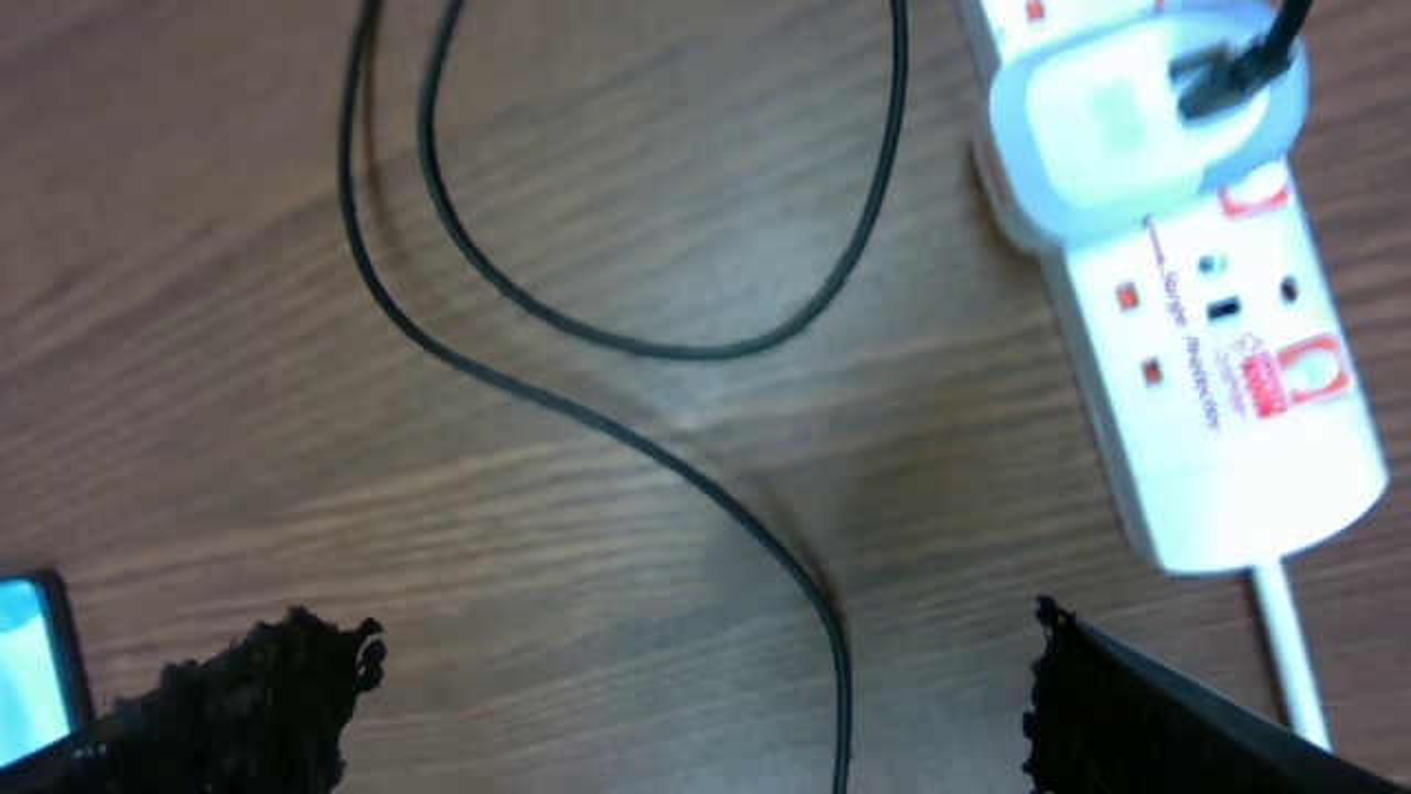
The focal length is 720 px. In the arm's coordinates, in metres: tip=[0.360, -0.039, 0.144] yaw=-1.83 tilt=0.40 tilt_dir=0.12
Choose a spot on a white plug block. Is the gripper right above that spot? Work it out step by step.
White plug block: at (1125, 111)
Where the gripper would land: (770, 470)
Error right in the picture ~ 0.087 m
Error up in the picture ~ 0.098 m
Picture right, in the arm's axes = (cos(yaw), sin(yaw)) = (cos(-1.83), sin(-1.83)) = (-0.256, -0.967)
Picture up, in the arm's axes = (-sin(yaw), cos(yaw)) = (0.967, -0.256)
Move = error right * picture right + error up * picture up = 0.087 * (-0.256, -0.967) + 0.098 * (0.967, -0.256) = (0.072, -0.109) m
New position = tip + move = (0.360, -0.039) + (0.072, -0.109) = (0.432, -0.148) m
Length of the move = sqrt(0.072**2 + (-0.109)**2) = 0.131 m
Lined up (within 0.02 m)? 0.131 >= 0.02, so no
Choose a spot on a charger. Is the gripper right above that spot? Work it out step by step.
Charger: at (838, 664)
Where the gripper would land: (770, 470)
Error right in the picture ~ 0.023 m
Error up in the picture ~ -0.065 m
Picture right, in the arm's axes = (cos(yaw), sin(yaw)) = (cos(-1.83), sin(-1.83)) = (-0.256, -0.967)
Picture up, in the arm's axes = (-sin(yaw), cos(yaw)) = (0.967, -0.256)
Move = error right * picture right + error up * picture up = 0.023 * (-0.256, -0.967) + (-0.065) * (0.967, -0.256) = (-0.069, -0.006) m
New position = tip + move = (0.360, -0.039) + (-0.069, -0.006) = (0.291, -0.045) m
Length of the move = sqrt((-0.069)**2 + (-0.006)**2) = 0.069 m
Lined up (within 0.02 m)? 0.069 >= 0.02, so no
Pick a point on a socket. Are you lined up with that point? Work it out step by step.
Socket: at (1191, 376)
Where the gripper would land: (770, 470)
Error right in the picture ~ 0.118 m
Error up in the picture ~ 0.034 m
Picture right, in the arm's axes = (cos(yaw), sin(yaw)) = (cos(-1.83), sin(-1.83)) = (-0.256, -0.967)
Picture up, in the arm's axes = (-sin(yaw), cos(yaw)) = (0.967, -0.256)
Move = error right * picture right + error up * picture up = 0.118 * (-0.256, -0.967) + 0.034 * (0.967, -0.256) = (0.003, -0.123) m
New position = tip + move = (0.360, -0.039) + (0.003, -0.123) = (0.363, -0.162) m
Length of the move = sqrt(0.003**2 + (-0.123)**2) = 0.123 m
Lined up (within 0.02 m)? 0.123 >= 0.02, so no
